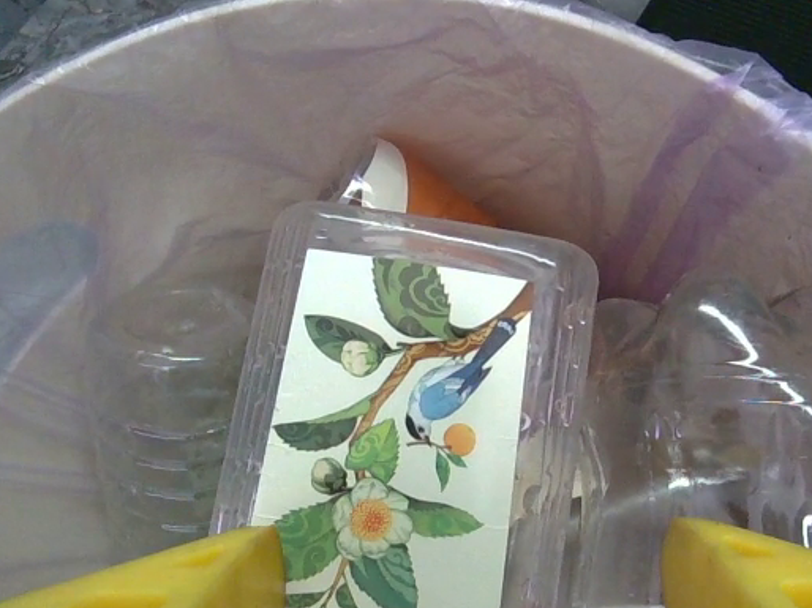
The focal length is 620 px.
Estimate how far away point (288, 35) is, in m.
0.142
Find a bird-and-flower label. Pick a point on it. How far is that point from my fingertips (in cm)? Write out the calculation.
Where the fingertips would meet: pixel (475, 553), depth ≈ 9.3 cm
Bird-and-flower label: pixel (387, 484), depth ≈ 9.3 cm
Ahead = object depth - fingertip depth = 9.3 - 9.3 = 0.0 cm
Right of the fingertips ≈ -1.3 cm
Down from the fingertips ≈ -1.1 cm
Total distance = √(ahead² + right² + down²) = √(0.0² + (-1.3)² + (-1.1)²) = 1.7 cm
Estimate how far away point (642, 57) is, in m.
0.130
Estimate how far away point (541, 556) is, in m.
0.095
